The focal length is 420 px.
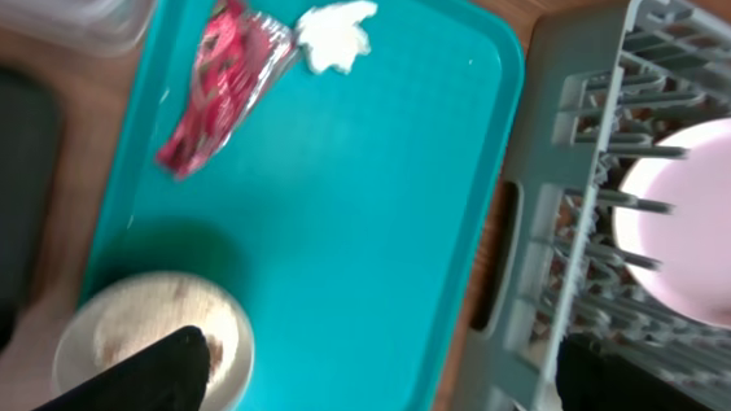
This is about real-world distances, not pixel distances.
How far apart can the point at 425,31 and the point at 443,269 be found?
0.219 metres

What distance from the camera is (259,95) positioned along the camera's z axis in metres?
0.318

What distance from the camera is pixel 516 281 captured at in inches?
14.93

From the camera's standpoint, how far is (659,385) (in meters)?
0.066

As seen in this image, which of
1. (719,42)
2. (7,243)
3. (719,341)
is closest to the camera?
(7,243)

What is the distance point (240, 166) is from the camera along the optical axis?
332 mm

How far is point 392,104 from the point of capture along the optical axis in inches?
14.38

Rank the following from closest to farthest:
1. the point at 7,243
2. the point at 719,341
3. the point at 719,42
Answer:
1. the point at 7,243
2. the point at 719,42
3. the point at 719,341

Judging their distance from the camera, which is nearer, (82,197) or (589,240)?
(82,197)

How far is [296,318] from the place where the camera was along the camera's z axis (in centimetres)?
36.3

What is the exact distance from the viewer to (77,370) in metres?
0.287

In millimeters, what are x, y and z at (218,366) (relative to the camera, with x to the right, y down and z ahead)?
(-110, 120, 320)

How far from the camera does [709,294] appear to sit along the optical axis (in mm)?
370

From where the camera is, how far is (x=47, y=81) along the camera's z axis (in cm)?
28.6

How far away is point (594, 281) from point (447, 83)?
0.889 ft

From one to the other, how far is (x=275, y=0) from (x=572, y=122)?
0.265m

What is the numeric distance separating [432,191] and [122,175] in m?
0.248

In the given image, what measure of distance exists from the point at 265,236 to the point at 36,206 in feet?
0.501

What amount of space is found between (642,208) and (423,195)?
8.27 inches

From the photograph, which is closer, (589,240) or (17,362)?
(17,362)

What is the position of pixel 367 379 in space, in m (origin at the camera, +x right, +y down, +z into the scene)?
(0.002, 0.162, 0.394)

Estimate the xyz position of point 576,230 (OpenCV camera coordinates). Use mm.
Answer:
(169, 20, 330)

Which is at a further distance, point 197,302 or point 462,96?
point 462,96
